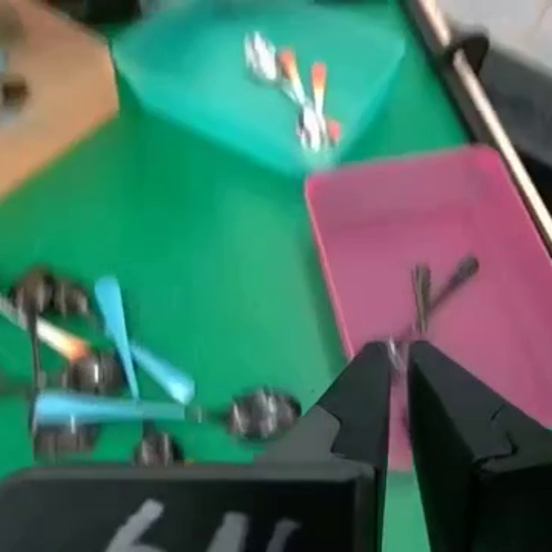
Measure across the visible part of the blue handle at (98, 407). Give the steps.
True span ≈ 10.9 cm
Endpoints: (34, 407), (184, 407)
Span in pixels = 184 − 34 = 150 px
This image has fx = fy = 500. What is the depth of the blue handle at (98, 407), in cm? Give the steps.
Depth = focal length × true span ÷ span in pixels = 500 × 10.9 ÷ 150 = 36.3 cm
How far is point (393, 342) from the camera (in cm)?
43.3
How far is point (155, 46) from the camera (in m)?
0.532
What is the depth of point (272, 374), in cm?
42.3
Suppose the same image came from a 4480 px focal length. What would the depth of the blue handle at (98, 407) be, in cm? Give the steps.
Depth = focal length × true span ÷ span in pixels = 4480 × 10.9 ÷ 150 = 325.5 cm
